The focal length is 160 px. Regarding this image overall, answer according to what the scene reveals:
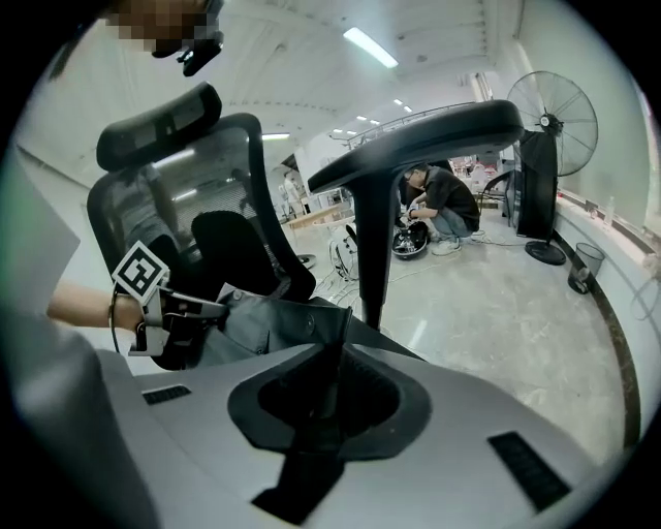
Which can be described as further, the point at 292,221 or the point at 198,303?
the point at 292,221

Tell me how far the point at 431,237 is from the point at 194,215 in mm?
1848

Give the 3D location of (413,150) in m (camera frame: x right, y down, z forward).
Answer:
(0.064, -0.095, 0.102)

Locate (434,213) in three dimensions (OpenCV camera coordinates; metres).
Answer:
(0.783, -0.423, 1.076)

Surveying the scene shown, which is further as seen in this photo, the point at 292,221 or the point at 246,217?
the point at 292,221

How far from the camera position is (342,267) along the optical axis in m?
1.325

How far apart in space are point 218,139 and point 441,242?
1634 millimetres

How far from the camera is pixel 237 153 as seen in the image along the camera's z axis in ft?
1.018

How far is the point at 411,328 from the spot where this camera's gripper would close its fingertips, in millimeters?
812

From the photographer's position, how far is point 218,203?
302 mm

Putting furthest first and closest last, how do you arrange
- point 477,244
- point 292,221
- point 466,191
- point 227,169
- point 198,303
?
point 292,221 > point 477,244 > point 466,191 > point 227,169 > point 198,303

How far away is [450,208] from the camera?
1.034 m

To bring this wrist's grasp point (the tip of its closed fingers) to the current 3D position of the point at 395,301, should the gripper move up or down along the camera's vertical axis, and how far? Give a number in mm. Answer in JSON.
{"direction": "down", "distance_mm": 167}

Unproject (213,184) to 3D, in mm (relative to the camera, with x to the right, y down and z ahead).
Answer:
(-289, -197, 293)

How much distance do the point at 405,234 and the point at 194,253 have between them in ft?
5.351

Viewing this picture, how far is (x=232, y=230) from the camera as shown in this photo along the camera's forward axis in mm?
320

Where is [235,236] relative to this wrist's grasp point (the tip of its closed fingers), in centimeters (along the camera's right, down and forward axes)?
(-22.1, -12.5, 21.7)

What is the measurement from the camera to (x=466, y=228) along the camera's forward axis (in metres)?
1.055

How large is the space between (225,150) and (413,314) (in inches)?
41.85

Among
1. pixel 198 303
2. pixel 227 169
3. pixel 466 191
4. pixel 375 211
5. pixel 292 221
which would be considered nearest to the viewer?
pixel 375 211

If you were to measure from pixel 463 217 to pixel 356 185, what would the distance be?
4.433ft

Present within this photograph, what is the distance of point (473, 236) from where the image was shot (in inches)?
53.00

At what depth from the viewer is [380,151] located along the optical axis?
119mm

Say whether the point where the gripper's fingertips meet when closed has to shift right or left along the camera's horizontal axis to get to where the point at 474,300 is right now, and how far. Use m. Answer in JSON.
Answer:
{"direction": "right", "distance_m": 0.835}

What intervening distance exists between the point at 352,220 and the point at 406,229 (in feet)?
2.019

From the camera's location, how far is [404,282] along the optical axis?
1090 mm
